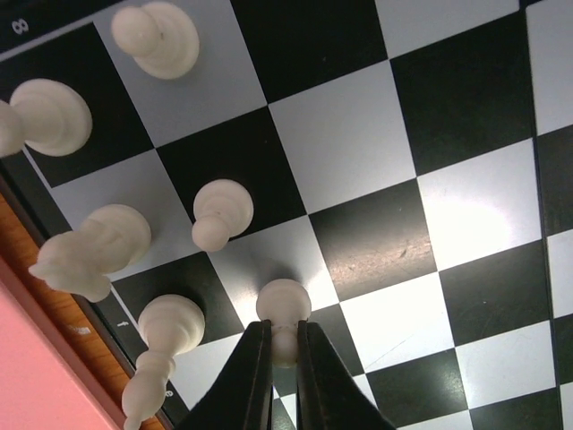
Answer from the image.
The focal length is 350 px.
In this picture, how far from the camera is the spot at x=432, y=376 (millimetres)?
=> Its depth is about 122 mm.
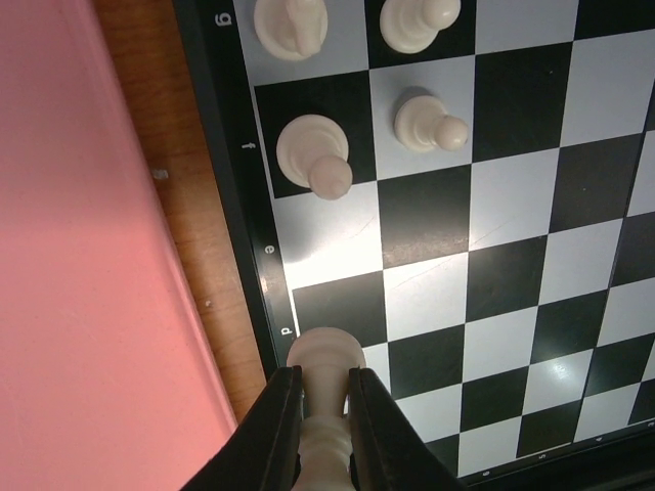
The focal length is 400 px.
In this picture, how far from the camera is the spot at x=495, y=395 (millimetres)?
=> Its depth is about 176 mm.
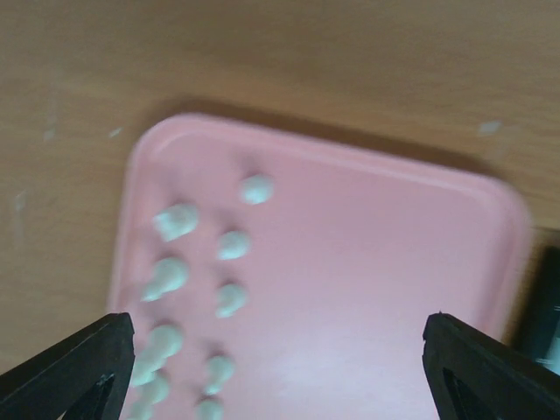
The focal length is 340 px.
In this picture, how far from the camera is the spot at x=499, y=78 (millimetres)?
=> Its depth is about 184 mm.
